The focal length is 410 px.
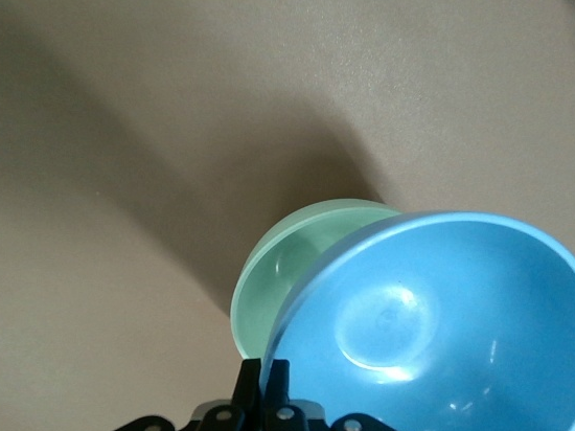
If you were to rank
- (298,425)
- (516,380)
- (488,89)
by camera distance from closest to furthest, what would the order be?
(298,425) → (516,380) → (488,89)

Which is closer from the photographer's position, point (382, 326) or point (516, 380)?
point (516, 380)

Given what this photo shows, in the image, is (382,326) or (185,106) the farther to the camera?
(185,106)

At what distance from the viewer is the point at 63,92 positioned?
0.711 feet

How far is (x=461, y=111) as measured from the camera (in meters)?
0.25

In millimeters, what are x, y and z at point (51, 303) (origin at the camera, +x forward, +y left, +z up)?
(270, 159, -59)

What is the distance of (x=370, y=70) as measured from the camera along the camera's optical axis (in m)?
0.23

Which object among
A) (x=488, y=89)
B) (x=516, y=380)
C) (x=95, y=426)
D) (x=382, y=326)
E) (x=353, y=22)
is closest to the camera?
(x=516, y=380)

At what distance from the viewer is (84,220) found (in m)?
0.25

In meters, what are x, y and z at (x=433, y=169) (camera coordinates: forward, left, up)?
(0.264, -0.095, 0.030)

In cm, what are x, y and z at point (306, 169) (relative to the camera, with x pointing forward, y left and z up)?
(25.3, -1.2, 2.8)

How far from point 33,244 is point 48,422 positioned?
163 millimetres

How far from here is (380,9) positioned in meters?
0.22

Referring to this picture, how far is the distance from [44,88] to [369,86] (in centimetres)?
17.7

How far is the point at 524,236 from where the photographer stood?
13.9 centimetres

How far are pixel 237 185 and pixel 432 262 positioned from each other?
0.13 meters

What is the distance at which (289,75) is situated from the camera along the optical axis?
22.8 cm

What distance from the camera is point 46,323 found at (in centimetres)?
27.6

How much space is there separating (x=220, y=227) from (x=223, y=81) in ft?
0.29

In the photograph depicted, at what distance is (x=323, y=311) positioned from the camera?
0.18 metres

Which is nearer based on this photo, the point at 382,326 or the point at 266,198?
the point at 382,326

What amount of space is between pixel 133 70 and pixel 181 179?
0.06 metres

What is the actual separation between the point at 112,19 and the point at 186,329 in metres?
0.20
